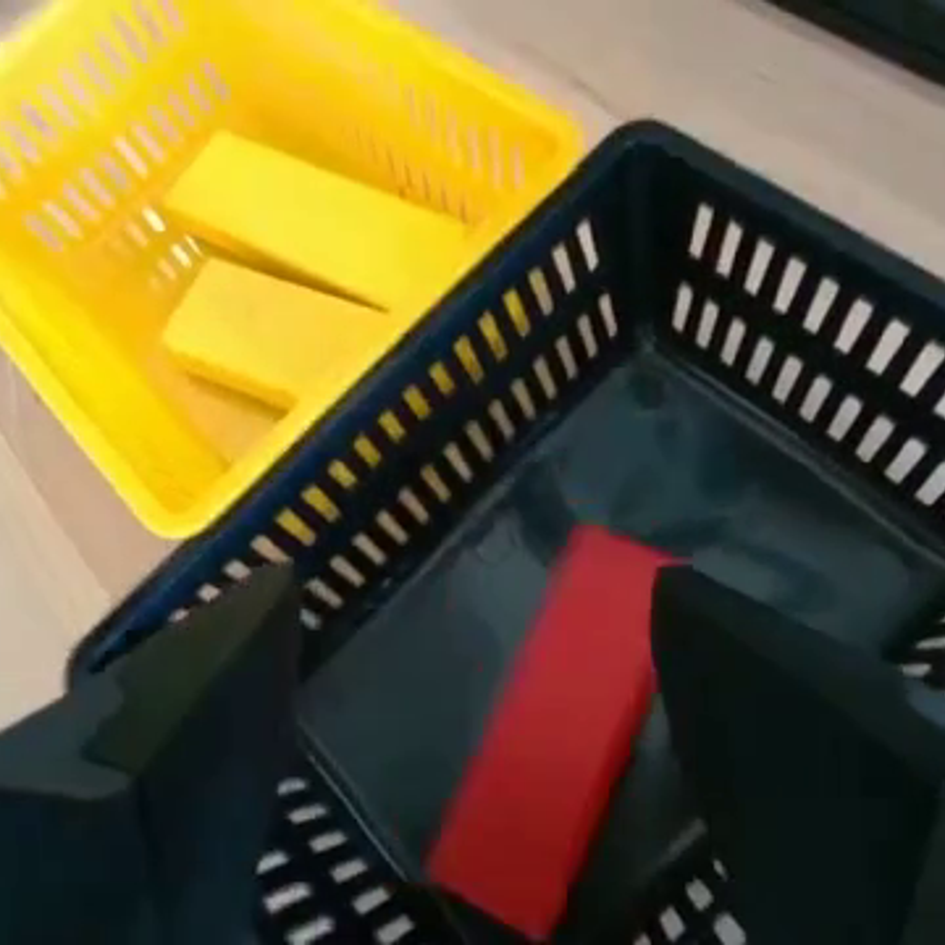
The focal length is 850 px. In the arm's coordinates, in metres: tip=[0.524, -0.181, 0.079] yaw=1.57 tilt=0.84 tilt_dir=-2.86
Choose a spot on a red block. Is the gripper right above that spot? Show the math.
Red block: pixel (557, 694)
Going straight down, the gripper lands at: (547, 692)
Error right in the picture ≈ 0.002 m
Error up in the picture ≈ 0.000 m
Picture right, in the arm's axes = (cos(yaw), sin(yaw)) = (cos(1.57), sin(1.57)) = (0.001, 1.000)
Picture up, in the arm's axes = (-sin(yaw), cos(yaw)) = (-1.000, 0.001)
Move = error right × picture right + error up × picture up = 0.002 × (0.001, 1.000) + 0.000 × (-1.000, 0.001) = (0.000, 0.002) m
Target = tip + move = (0.524, -0.181) + (0.000, 0.002) = (0.524, -0.179) m
Length of the move = √(0.000² + 0.002²) = 0.002 m
Lined up (within 0.02 m)? 0.002 < 0.02, so yes
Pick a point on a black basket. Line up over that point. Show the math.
Black basket: pixel (872, 423)
Going straight down, the gripper lands at: (547, 692)
Error right in the picture ≈ 0.069 m
Error up in the picture ≈ 0.049 m
Picture right, in the arm's axes = (cos(yaw), sin(yaw)) = (cos(1.57), sin(1.57)) = (0.001, 1.000)
Picture up, in the arm's axes = (-sin(yaw), cos(yaw)) = (-1.000, 0.001)
Move = error right × picture right + error up × picture up = 0.069 × (0.001, 1.000) + 0.049 × (-1.000, 0.001) = (-0.049, 0.069) m
Target = tip + move = (0.524, -0.181) + (-0.049, 0.069) = (0.475, -0.112) m
Length of the move = √((-0.049)² + 0.069²) = 0.085 m
Already lined up (within 0.02 m)? 0.085 ≥ 0.02, so no
